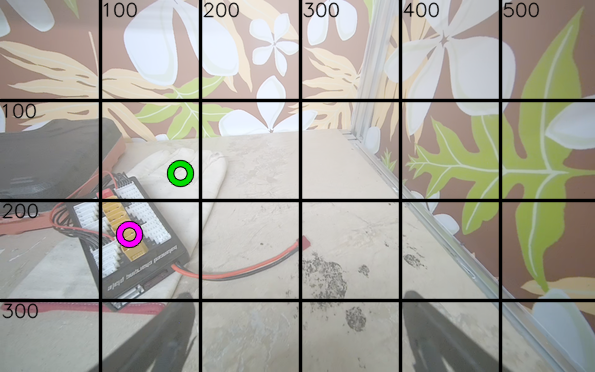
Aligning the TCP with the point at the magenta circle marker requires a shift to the left.
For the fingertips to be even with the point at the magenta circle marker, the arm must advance 101 millimetres.
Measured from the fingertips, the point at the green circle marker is 278 millimetres away.
